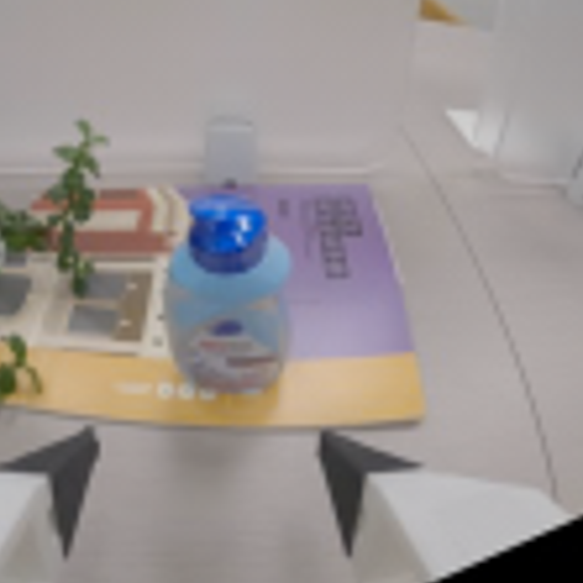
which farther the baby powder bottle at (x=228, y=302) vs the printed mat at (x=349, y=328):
The printed mat.
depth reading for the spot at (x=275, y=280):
175 mm.
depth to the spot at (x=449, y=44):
685 mm.
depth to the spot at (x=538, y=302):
298 mm.
